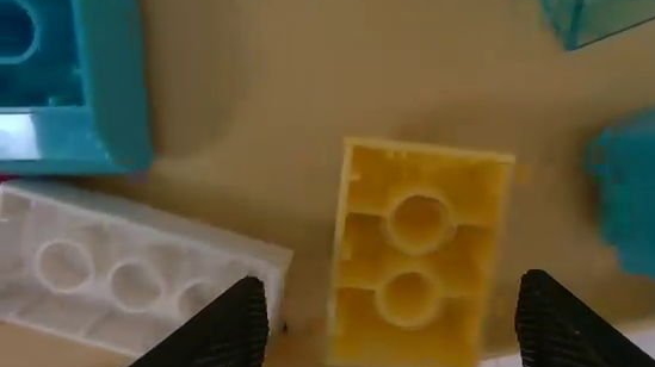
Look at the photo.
In the camera's view, which direction should the gripper travel to get farther from the long white block at (131, 285), left or right?
=> right
If you crop this photo from the top edge downward, is the blue block at (115, 42) the last of the two to be cut away, compared with the long white block at (131, 285)?
=> no
In the camera image, with column numbers increasing rightward, does the long white block at (131, 285) have a smaller or larger column number than the gripper?
=> smaller
Pushing the blue block at (115, 42) in a straight line until it touches the small yellow block at (413, 287): which way does the blue block at (115, 42) travel in the camera's view, right or left?
=> right
Excluding the object nearer the right edge of the view, which one remains, the small yellow block at (413, 287) or the blue block at (115, 42)?
=> the blue block
